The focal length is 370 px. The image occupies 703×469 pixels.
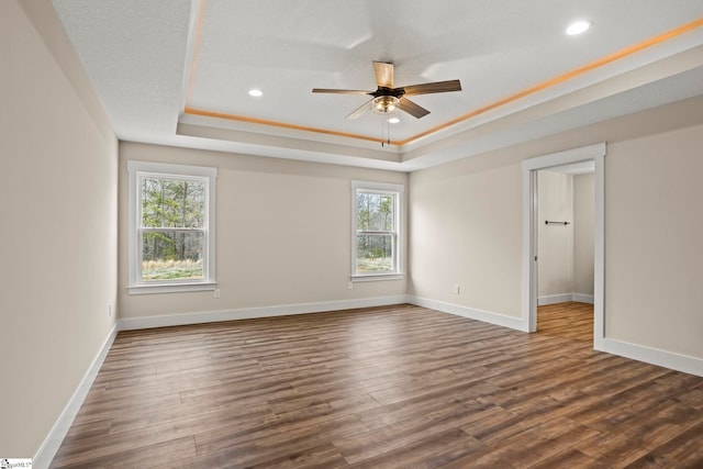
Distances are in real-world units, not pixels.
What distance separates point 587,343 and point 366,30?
13.0 feet

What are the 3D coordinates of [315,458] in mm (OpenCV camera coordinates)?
(-188, 1177, 1967)

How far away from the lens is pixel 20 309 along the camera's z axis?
168cm

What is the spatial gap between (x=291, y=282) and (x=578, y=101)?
4307mm

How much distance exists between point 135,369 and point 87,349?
45cm

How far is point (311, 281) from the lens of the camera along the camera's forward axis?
596 cm

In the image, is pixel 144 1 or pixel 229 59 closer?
pixel 144 1

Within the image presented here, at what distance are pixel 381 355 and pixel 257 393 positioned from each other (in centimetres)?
137

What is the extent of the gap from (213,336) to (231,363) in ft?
3.51

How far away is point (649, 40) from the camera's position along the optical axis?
293 centimetres

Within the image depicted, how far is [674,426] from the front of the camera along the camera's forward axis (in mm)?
2303

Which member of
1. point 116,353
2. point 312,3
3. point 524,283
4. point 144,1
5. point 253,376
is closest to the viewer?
point 144,1

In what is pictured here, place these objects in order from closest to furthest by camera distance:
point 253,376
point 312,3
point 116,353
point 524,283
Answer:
point 312,3, point 253,376, point 116,353, point 524,283

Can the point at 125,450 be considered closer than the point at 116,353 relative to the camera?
Yes

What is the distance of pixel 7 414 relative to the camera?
59.6 inches

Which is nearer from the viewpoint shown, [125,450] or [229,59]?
[125,450]

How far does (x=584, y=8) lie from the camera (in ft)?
8.28

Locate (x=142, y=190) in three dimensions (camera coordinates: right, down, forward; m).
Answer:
(-2.76, -0.58, 4.94)

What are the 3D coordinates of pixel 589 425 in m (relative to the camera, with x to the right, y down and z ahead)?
(1.47, 1.18, 2.32)

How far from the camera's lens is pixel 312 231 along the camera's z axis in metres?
5.99

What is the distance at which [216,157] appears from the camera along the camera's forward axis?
531 centimetres

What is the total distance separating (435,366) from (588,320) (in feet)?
10.8

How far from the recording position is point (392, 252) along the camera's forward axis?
685 centimetres
